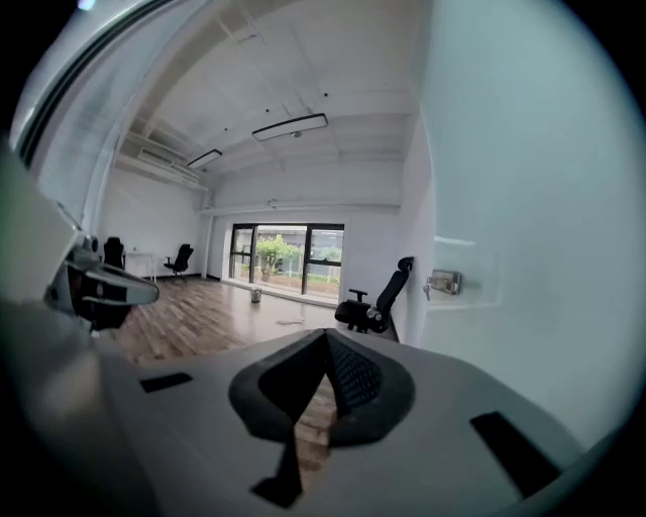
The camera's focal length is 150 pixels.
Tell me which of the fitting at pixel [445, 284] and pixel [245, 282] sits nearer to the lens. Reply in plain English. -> That would be the fitting at pixel [445, 284].
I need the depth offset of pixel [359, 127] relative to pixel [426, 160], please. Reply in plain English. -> Pixel [359, 127] is farther by 3.5 feet.
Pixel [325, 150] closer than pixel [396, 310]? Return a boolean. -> False
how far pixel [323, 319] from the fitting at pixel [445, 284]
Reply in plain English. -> Around 7.4 feet.
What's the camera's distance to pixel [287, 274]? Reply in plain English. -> Looks like 12.0 feet.
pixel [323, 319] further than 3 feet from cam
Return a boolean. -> True
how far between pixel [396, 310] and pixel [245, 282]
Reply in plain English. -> Around 12.4 feet, point to point.
